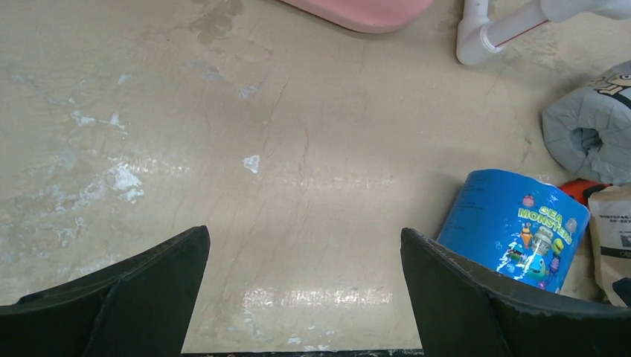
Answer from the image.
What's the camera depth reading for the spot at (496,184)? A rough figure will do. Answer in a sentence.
It's about 299 mm away.
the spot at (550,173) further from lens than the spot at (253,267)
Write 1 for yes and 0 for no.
1
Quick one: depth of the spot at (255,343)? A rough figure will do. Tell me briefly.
Depth: 306 mm.
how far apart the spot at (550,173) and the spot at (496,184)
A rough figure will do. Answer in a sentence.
It's about 174 mm.
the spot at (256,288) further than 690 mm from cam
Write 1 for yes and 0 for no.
0
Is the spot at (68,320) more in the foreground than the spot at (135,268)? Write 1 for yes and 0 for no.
1
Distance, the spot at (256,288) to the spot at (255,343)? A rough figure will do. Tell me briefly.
Close to 53 mm.
